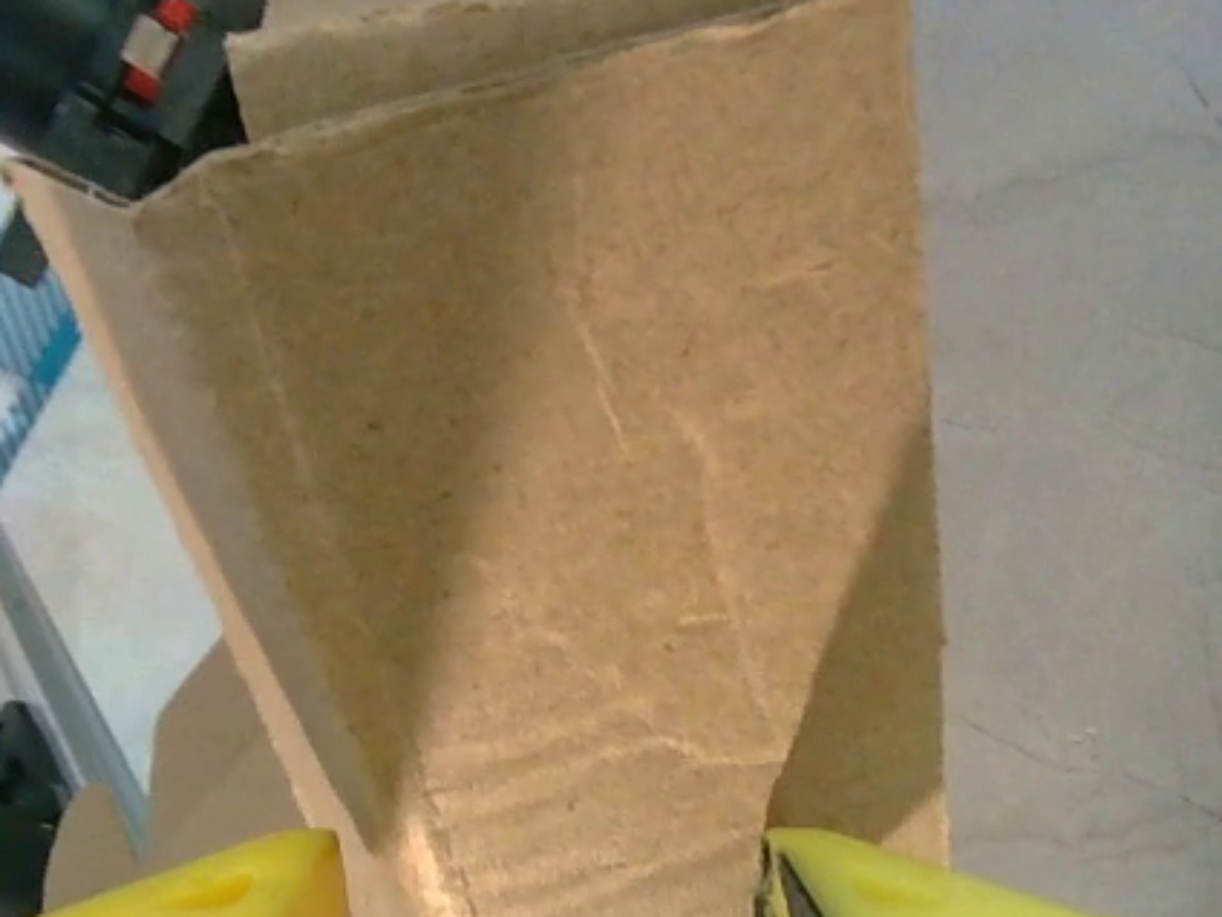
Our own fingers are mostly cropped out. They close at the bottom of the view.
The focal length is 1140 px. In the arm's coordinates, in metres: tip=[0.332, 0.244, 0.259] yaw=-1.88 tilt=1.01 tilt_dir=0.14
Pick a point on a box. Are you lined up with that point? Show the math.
Box: pixel (574, 341)
Where the gripper would land if it went straight down: (549, 889)
Error right in the image ≈ 0.020 m
Error up in the image ≈ 0.034 m
Image right, in the arm's axes = (cos(yaw), sin(yaw)) = (cos(-1.88), sin(-1.88)) = (-0.304, -0.953)
Image up, in the arm's axes = (-sin(yaw), cos(yaw)) = (0.953, -0.304)
Move = error right × image right + error up × image up = 0.020 × (-0.304, -0.953) + 0.034 × (0.953, -0.304) = (0.026, -0.029) m
New position = tip + move = (0.332, 0.244) + (0.026, -0.029) = (0.358, 0.215) m
Length of the move = √(0.026² + (-0.029)²) = 0.039 m
Lined up (within 0.02 m)? 0.039 ≥ 0.02, so no
